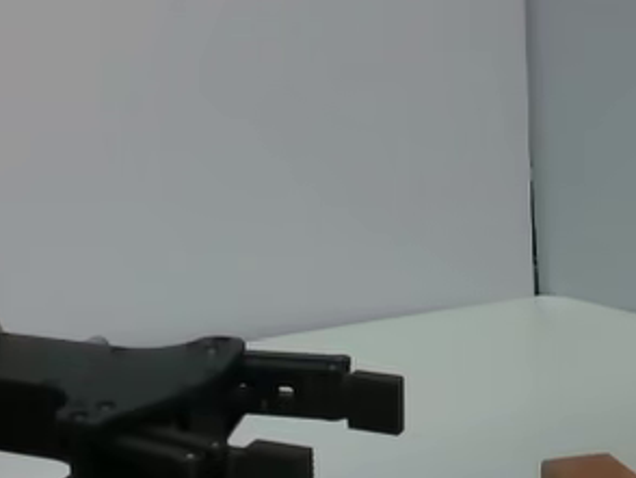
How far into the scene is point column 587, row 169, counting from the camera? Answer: 93.8 centimeters
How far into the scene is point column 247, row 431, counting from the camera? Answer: 69.0 centimeters
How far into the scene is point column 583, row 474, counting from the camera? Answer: 48.6 centimeters
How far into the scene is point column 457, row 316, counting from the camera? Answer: 95.3 centimeters
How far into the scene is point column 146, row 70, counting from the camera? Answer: 87.6 centimeters
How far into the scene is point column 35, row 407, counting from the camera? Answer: 42.4 centimeters
